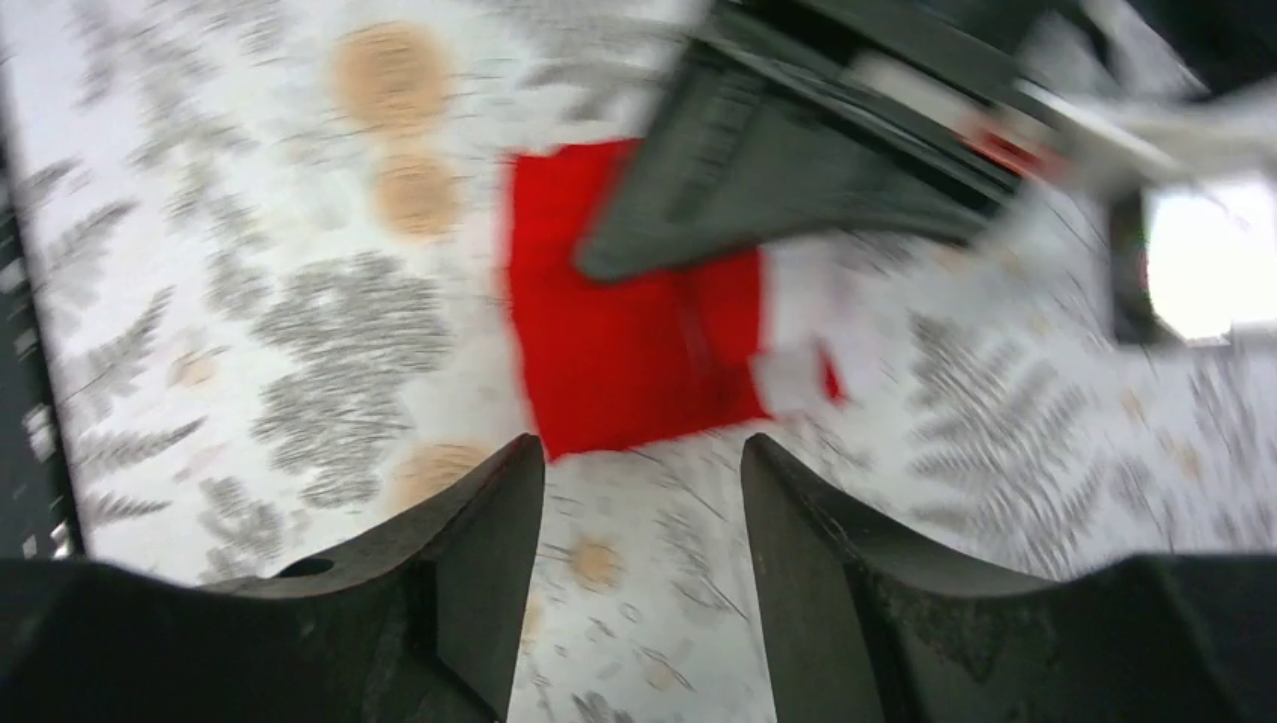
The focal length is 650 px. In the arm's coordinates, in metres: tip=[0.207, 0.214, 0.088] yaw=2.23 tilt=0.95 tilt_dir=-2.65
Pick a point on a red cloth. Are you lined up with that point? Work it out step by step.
Red cloth: at (636, 347)
Spot straight below the gripper: (589, 433)
Offset right in the picture ≈ 0.016 m
Offset up in the picture ≈ 0.031 m
Picture right, in the arm's axes = (cos(yaw), sin(yaw)) = (cos(2.23), sin(2.23)) = (-0.612, 0.790)
Picture up, in the arm's axes = (-sin(yaw), cos(yaw)) = (-0.790, -0.612)
Move = offset right × picture right + offset up × picture up = 0.016 × (-0.612, 0.790) + 0.031 × (-0.790, -0.612) = (-0.034, -0.006) m
New position = tip + move = (0.207, 0.214) + (-0.034, -0.006) = (0.173, 0.208) m
Length of the move = √((-0.034)² + (-0.006)²) = 0.035 m
Lined up (within 0.02 m)? 0.035 ≥ 0.02, so no
